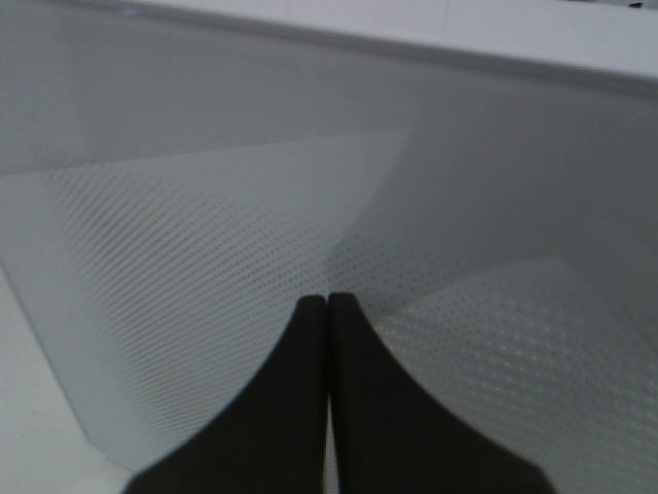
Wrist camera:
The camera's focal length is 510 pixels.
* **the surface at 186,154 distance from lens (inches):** 5.3
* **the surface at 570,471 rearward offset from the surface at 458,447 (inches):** 2.5
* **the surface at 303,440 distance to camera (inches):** 2.5
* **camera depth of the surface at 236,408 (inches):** 2.9
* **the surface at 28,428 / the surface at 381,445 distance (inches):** 12.5
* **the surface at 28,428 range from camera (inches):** 11.9
